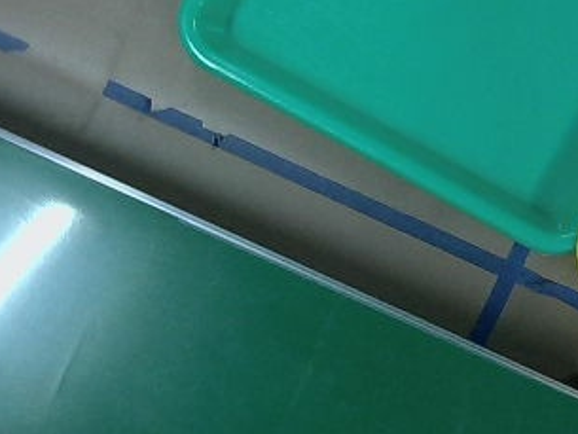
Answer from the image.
Q1. Estimate the distance between the camera and the surface at (577, 52).
[1] 886 mm
[2] 463 mm
A1. 2

Q2. Please tell me the depth of the surface at (508, 10) as seen from the camera.
[1] 1810 mm
[2] 734 mm
[3] 1153 mm
[4] 468 mm
A2. 4

Q3. Range to the surface at (493, 275)?
[1] 477 mm
[2] 226 mm
A3. 1

Q4. Depth check: which is nearer the camera, the surface at (368, 126) or the surface at (575, 414)?
[1] the surface at (368, 126)
[2] the surface at (575, 414)
A4. 2

Q5. What's the distance to the surface at (194, 61) from the camera position?
[1] 473 mm
[2] 1009 mm
A5. 1

Q6. How far does the surface at (567, 8) lie from the point of view of this shot?
[1] 868 mm
[2] 463 mm
A6. 2

Q7. how far the surface at (493, 275) from the surface at (368, 126)
[1] 64 mm
[2] 38 mm
[3] 107 mm
[4] 180 mm
A7. 3

